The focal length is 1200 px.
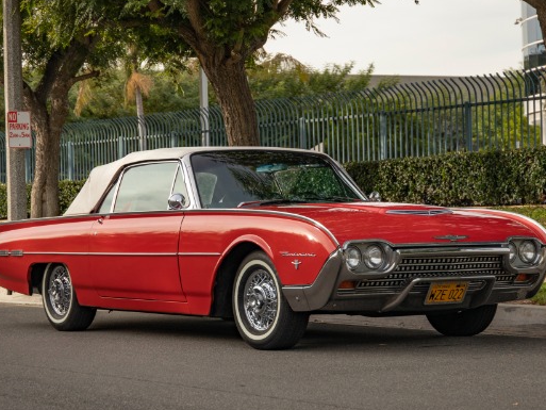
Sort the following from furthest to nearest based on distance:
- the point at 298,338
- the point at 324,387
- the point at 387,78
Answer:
the point at 387,78
the point at 298,338
the point at 324,387

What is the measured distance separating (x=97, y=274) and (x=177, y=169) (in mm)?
1253

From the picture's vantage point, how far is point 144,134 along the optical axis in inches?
1067

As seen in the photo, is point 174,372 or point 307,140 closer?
point 174,372

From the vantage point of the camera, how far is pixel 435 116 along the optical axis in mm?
20514

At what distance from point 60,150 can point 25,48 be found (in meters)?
3.43

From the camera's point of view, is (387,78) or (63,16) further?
(387,78)

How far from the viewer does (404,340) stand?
9.92 meters

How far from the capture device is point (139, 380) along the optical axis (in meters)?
7.89

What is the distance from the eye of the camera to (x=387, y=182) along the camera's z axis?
68.5ft

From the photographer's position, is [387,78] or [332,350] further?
[387,78]

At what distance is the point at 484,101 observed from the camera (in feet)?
65.8

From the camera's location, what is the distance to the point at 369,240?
28.0 feet

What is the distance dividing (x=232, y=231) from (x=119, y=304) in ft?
6.07

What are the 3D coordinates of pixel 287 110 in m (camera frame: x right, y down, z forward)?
(0.29, -1.84, 23.29)

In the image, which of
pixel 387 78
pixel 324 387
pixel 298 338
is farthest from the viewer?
pixel 387 78

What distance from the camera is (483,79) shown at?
19.5 metres

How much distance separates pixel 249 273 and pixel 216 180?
4.12 ft

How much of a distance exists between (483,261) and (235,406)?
9.83 feet

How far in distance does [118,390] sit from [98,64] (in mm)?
19852

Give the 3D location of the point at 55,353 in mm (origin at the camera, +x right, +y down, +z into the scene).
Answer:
(-1740, 1185, 9619)

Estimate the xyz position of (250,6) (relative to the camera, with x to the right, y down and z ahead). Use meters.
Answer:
(-0.32, -2.80, 16.98)

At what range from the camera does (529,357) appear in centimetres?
848
